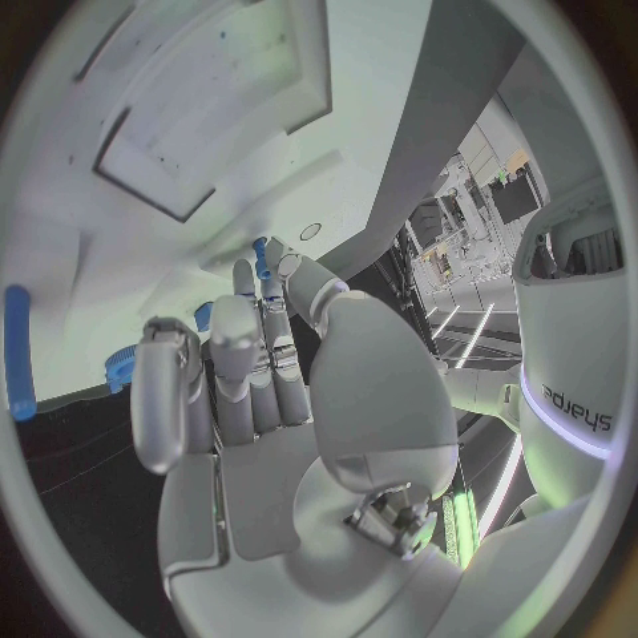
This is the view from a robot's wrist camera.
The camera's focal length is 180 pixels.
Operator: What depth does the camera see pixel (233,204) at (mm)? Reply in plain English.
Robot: Close to 86 millimetres.
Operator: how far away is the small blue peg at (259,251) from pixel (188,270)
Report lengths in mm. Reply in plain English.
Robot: Close to 53 millimetres.
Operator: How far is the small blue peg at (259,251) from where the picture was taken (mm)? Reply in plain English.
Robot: Depth: 123 millimetres.
